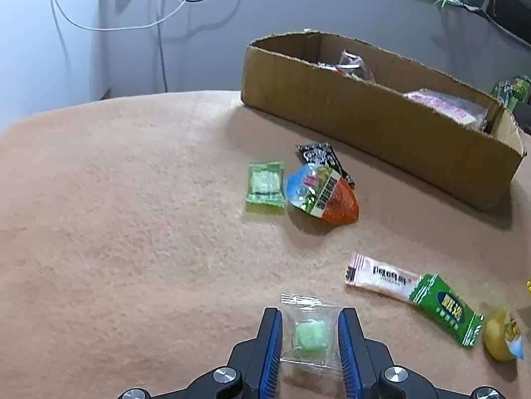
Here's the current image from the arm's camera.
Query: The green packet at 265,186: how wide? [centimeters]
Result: 2.3 centimeters
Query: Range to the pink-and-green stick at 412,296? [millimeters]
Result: 153 millimeters
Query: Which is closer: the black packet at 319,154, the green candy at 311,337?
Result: The green candy
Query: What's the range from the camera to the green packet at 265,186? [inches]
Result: 7.5 inches
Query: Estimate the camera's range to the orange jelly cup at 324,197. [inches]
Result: 7.0 inches
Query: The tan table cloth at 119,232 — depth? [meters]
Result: 0.150 meters
